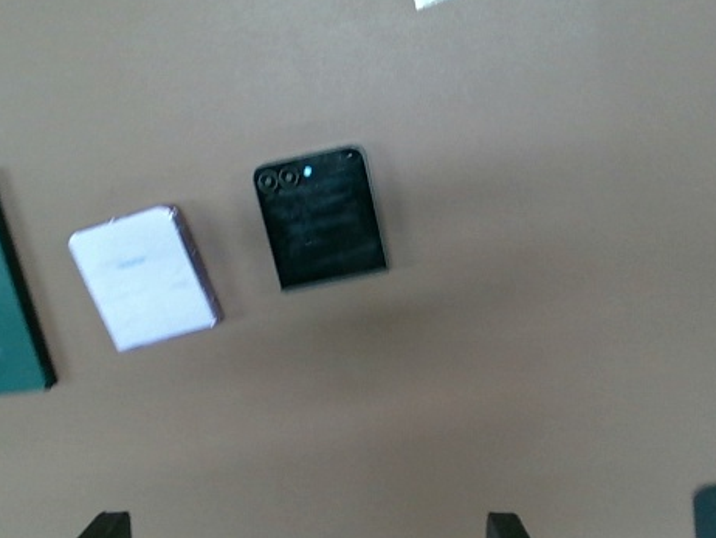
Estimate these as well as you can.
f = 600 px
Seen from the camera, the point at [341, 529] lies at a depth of 0.460 m.
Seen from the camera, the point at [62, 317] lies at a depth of 0.419 m.
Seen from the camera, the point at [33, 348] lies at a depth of 0.414 m.
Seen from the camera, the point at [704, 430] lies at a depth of 0.429 m.
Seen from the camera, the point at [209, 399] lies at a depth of 0.432 m.
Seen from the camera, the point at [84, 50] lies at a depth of 0.369 m.
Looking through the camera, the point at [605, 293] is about 0.403 m away.
